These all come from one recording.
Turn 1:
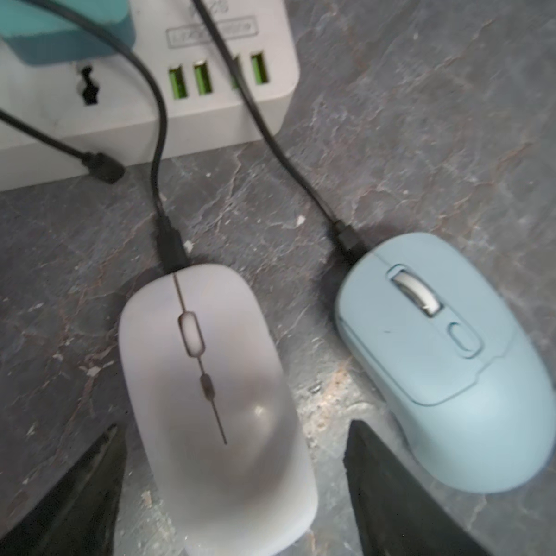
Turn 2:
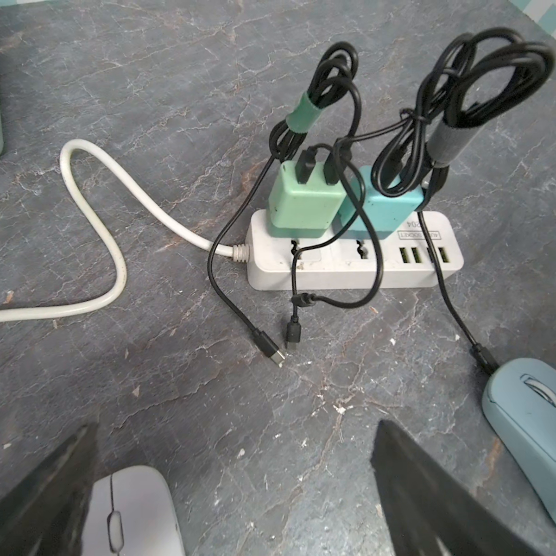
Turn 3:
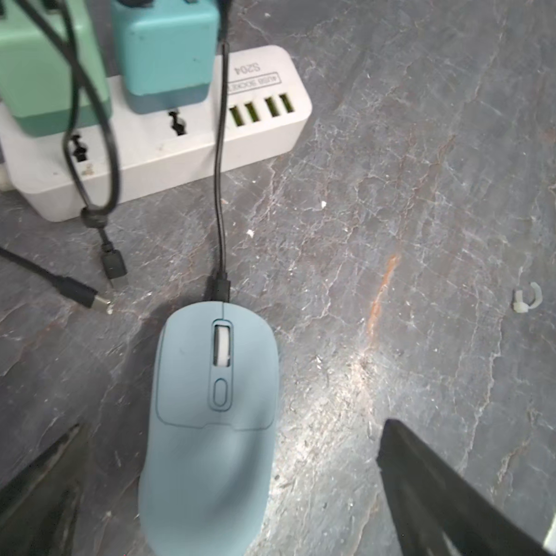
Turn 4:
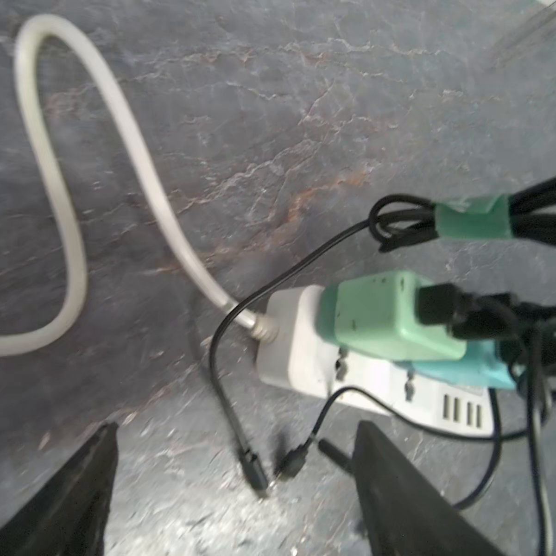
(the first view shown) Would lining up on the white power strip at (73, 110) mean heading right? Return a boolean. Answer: false
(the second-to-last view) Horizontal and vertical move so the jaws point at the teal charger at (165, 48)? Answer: The horizontal and vertical correction to target the teal charger at (165, 48) is 2.7 centimeters to the left and 10.6 centimeters up.
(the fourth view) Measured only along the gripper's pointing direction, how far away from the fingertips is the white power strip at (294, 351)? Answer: The forward distance from the fingertips along the gripper's pointing direction to the white power strip at (294, 351) is 5.0 centimeters.
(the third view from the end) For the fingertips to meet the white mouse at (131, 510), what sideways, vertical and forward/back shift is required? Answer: In gripper coordinates, the offset from the fingertips to the white mouse at (131, 510) is 5.2 centimeters to the left, 8.7 centimeters down and 2.7 centimeters forward.
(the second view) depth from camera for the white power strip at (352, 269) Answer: From where the picture was taken, the white power strip at (352, 269) is about 21.6 centimeters away.
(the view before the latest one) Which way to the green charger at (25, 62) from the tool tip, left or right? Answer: Relative to my fingers, the green charger at (25, 62) is on my left.
